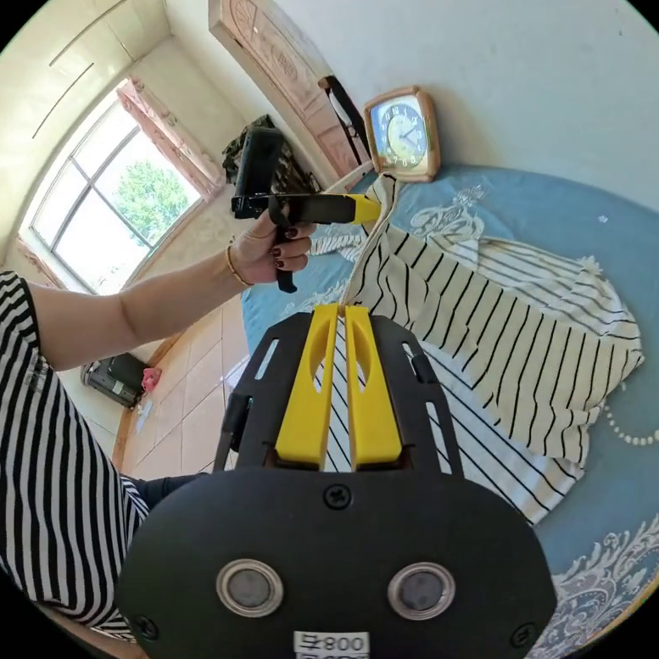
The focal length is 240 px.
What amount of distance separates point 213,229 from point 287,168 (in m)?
1.601

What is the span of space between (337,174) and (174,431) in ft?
10.288

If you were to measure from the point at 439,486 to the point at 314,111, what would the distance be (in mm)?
2180

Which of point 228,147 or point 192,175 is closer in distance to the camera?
point 228,147

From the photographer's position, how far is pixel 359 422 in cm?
6.8

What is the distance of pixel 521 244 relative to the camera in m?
0.413

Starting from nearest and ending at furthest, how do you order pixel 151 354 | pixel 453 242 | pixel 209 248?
pixel 453 242, pixel 209 248, pixel 151 354

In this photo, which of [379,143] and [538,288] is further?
[379,143]

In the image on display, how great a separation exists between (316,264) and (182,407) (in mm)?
2321

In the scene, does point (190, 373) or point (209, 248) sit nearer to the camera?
point (190, 373)

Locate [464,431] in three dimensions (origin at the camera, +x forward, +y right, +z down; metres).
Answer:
(0.315, 0.208, 0.162)

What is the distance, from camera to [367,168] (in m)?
1.041

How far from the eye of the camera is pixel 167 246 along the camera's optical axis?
2836 millimetres

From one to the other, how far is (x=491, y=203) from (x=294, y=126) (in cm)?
206.9

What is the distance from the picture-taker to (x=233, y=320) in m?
2.728

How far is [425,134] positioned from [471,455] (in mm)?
1019

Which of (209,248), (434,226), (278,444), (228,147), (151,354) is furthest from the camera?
(151,354)

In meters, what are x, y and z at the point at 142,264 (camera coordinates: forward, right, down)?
(2.811, -2.794, -0.919)

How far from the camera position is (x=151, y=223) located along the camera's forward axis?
268.5 centimetres

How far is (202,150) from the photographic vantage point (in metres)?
2.294

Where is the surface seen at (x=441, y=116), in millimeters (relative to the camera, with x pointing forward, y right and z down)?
(615, 426, -812)

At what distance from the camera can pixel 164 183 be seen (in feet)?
8.099

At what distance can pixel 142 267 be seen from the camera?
282.2 centimetres
